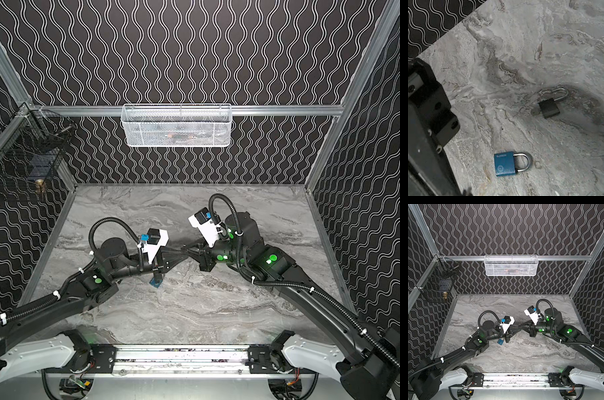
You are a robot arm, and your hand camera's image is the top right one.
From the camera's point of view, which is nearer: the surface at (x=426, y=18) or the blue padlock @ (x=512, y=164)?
blue padlock @ (x=512, y=164)

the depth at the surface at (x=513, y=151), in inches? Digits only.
15.5

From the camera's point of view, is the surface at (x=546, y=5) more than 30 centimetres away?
Yes.

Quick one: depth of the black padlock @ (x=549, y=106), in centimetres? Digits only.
42.6

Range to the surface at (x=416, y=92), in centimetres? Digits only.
14.3

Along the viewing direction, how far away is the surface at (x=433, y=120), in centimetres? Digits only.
15.9

